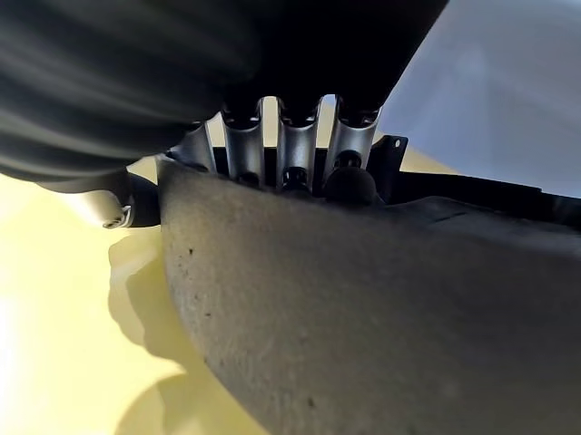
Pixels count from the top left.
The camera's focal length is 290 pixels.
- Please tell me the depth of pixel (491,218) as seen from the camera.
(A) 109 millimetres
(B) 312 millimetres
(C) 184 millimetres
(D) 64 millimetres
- D
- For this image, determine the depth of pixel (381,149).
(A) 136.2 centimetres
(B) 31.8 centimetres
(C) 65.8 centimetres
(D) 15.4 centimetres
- D
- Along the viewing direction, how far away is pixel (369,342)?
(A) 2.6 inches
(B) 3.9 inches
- A
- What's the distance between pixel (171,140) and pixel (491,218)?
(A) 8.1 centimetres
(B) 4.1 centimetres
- A
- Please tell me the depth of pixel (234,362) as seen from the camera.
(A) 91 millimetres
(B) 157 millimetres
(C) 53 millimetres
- A
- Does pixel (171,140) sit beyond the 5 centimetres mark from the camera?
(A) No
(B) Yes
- B
